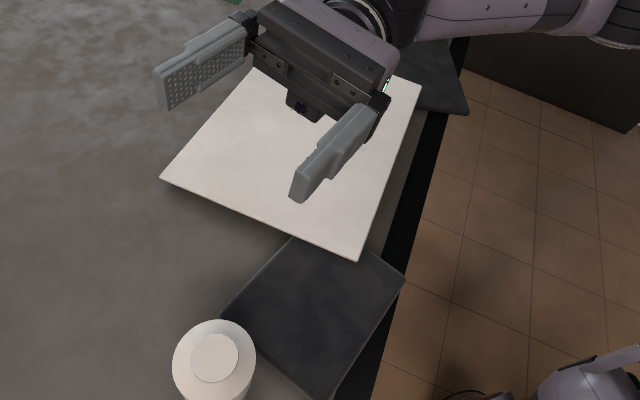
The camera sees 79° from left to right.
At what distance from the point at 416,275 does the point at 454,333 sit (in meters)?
0.23

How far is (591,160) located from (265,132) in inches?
80.42

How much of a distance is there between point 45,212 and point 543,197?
1.89 meters

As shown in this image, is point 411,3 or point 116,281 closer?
point 411,3

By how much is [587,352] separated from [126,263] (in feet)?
5.18

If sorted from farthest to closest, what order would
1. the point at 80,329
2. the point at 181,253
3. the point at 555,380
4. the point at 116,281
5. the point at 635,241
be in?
the point at 635,241
the point at 555,380
the point at 181,253
the point at 116,281
the point at 80,329

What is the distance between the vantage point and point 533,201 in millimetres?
1763

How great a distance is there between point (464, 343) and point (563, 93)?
160.9 cm

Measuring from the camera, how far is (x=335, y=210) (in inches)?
21.82

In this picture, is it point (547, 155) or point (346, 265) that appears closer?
point (346, 265)

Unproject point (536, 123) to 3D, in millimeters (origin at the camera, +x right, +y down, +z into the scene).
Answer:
(1169, -413, 2095)

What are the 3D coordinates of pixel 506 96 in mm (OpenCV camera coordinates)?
(1049, -582, 2181)

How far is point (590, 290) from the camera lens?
154.8 centimetres

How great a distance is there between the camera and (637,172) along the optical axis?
2.03 meters

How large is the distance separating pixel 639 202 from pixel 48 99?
7.803ft

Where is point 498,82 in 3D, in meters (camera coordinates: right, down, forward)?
(1.031, -0.678, 2.239)

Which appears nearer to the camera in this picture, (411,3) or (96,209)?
(411,3)

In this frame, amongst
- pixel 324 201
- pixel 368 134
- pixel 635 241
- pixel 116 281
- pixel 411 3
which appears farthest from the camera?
pixel 635 241

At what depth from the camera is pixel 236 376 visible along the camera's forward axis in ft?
1.16

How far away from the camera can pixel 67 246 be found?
47.8 centimetres

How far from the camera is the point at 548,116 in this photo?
2.15 m

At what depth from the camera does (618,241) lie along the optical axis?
1727 millimetres

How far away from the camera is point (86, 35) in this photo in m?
0.69
